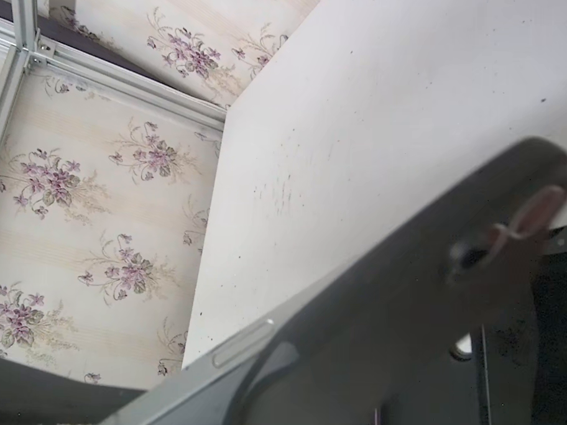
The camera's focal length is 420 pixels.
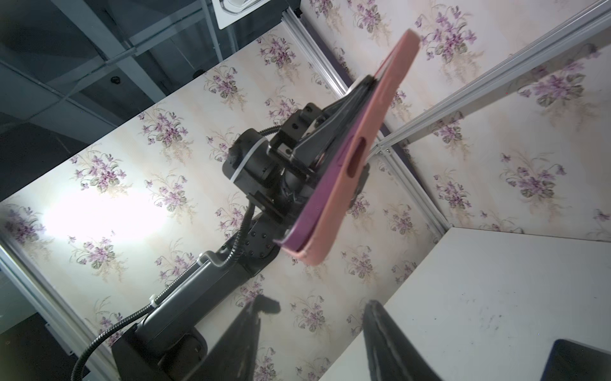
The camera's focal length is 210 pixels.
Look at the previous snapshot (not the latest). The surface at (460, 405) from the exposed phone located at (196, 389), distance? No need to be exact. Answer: It comes to 0.20 m.
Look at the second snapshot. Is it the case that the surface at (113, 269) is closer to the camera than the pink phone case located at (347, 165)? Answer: no
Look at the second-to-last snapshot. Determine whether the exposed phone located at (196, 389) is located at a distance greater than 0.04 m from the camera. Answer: yes
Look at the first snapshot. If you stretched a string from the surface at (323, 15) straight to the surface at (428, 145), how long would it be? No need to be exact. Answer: It's about 0.30 m.
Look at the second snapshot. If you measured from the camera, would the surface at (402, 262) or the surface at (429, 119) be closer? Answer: Looks like the surface at (429, 119).
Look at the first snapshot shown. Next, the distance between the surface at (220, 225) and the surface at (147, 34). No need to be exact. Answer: About 0.35 m.
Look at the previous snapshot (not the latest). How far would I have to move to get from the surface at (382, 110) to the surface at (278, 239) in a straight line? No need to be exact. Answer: I'd say 0.18 m.
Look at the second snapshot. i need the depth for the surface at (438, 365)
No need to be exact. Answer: Its depth is about 0.45 m.
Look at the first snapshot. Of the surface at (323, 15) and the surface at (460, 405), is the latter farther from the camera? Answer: no
